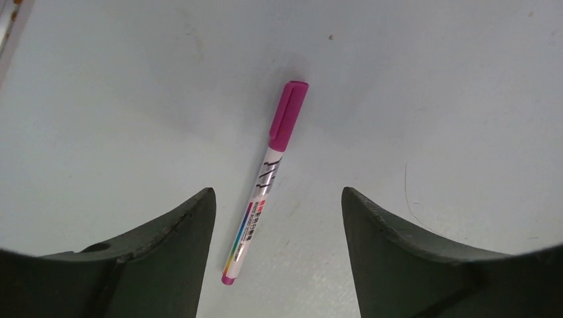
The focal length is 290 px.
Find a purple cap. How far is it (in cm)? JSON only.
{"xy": [296, 87], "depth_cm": 15.8}
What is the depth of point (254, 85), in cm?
16.6
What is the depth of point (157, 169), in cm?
17.8
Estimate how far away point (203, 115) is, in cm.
17.0
